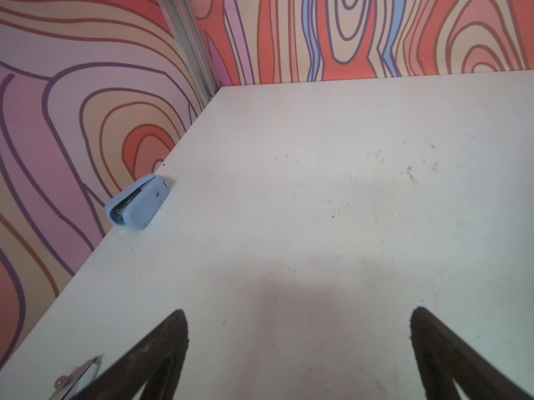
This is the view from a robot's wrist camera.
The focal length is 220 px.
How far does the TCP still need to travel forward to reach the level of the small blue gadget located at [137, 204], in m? 0.131 m
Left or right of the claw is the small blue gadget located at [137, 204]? left
